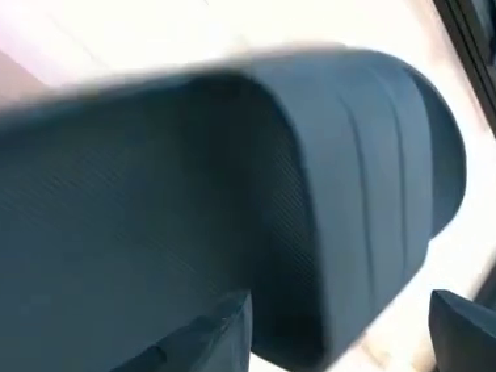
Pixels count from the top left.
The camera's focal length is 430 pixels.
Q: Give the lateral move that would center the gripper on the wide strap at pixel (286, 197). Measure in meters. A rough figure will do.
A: Left 0.02 m
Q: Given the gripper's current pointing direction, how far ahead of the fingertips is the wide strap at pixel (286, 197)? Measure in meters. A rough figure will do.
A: 0.03 m
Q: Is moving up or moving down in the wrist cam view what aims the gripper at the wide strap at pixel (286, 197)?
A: Up
